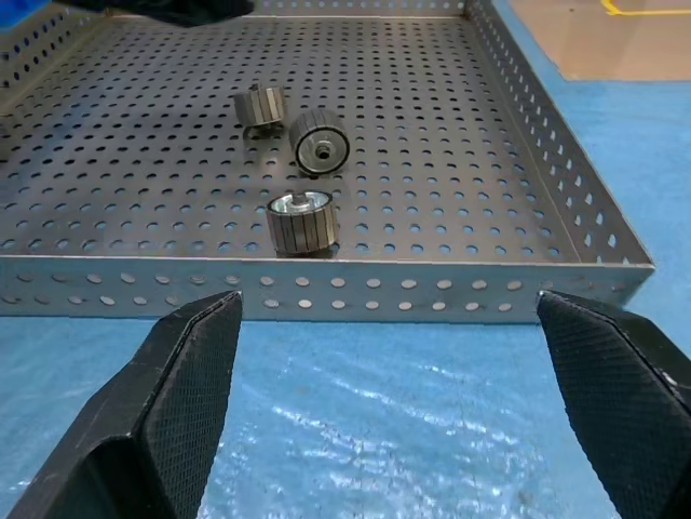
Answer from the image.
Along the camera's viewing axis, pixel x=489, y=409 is eighteen centimetres out.
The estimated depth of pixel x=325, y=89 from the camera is thirty-six centimetres.
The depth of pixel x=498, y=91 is thirty-six centimetres.
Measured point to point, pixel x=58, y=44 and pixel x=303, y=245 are thirty-four centimetres apart.
